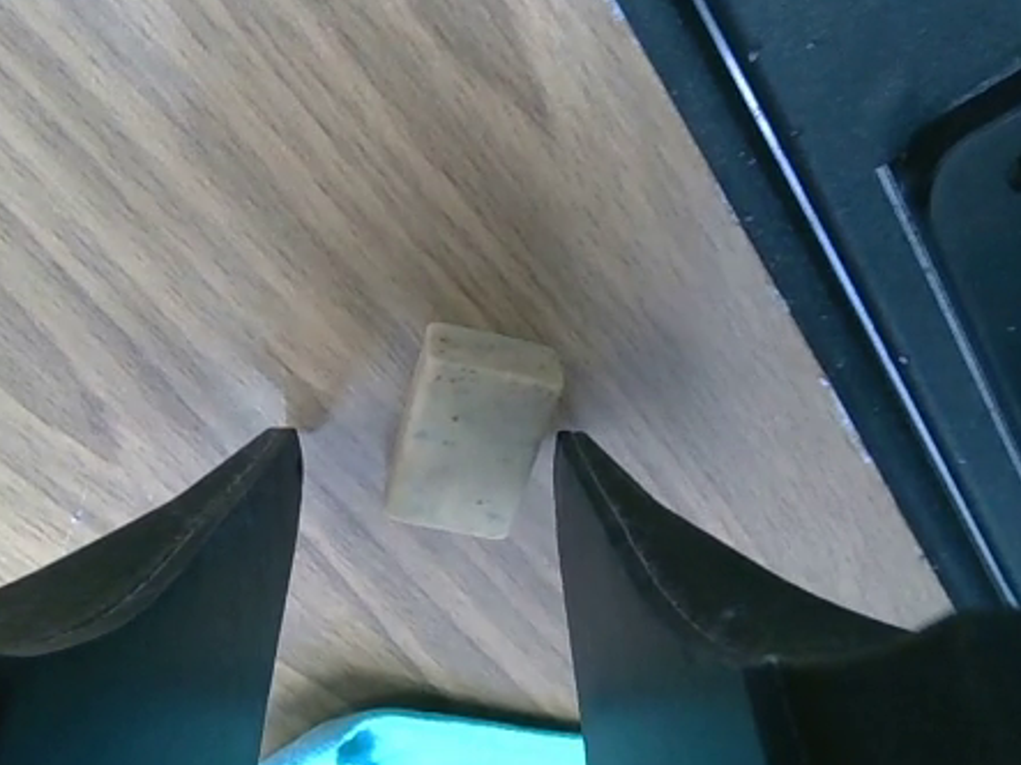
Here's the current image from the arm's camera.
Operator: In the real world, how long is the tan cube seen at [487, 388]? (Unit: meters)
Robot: ~0.034 m
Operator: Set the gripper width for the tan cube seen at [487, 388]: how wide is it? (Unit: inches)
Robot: ~0.9 in
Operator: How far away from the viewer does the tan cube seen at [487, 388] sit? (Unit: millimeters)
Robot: ~138 mm
